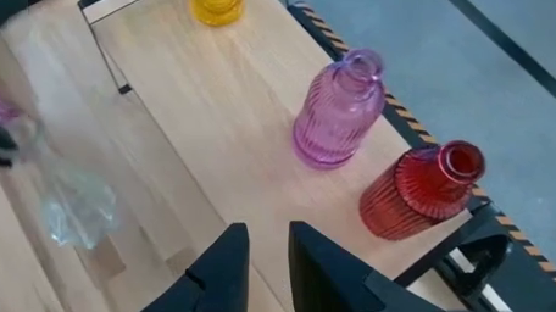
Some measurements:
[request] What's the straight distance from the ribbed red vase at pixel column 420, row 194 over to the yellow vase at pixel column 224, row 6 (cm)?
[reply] ~27 centimetres
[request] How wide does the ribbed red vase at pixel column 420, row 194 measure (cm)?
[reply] About 6 centimetres.
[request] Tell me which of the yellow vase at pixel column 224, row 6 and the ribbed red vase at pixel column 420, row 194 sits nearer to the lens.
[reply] The ribbed red vase is closer to the camera.
